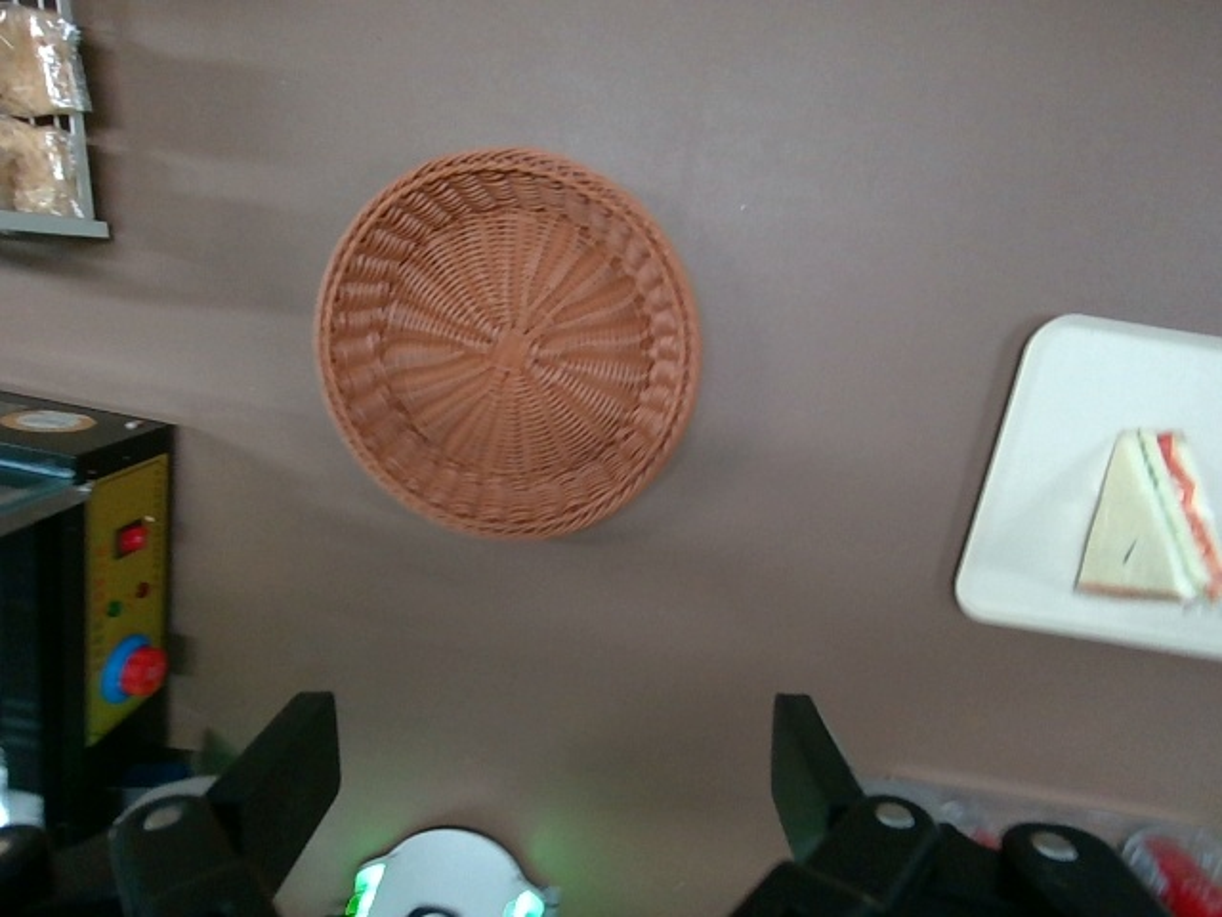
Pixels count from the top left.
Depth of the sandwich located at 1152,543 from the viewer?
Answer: Estimated at 62.4 cm.
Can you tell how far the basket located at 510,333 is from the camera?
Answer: Its depth is about 59.5 cm.
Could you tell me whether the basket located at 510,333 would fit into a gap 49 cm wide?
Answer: Yes
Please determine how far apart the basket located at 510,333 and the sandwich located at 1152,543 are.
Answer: Close to 56.7 cm.
